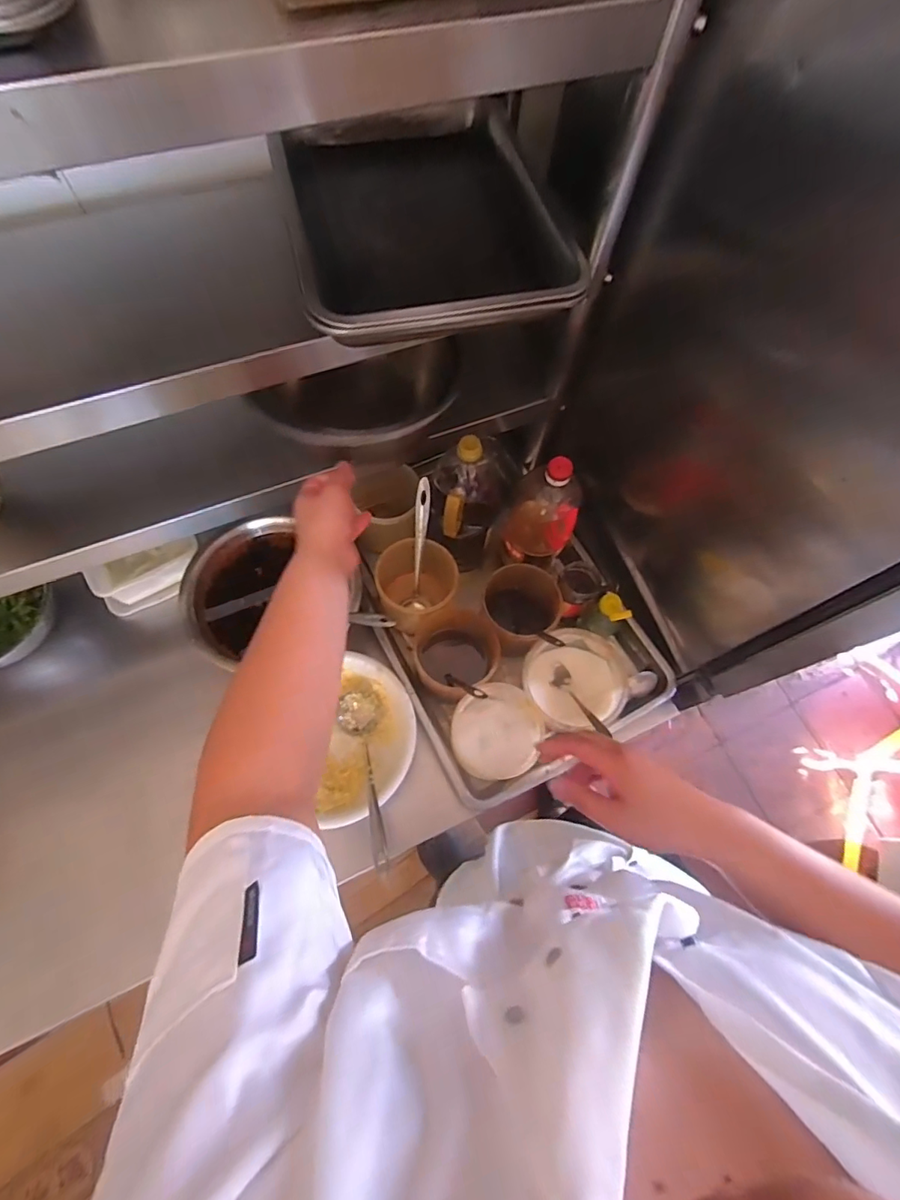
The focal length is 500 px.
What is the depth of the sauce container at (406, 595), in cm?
81.3
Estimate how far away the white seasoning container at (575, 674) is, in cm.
78.7
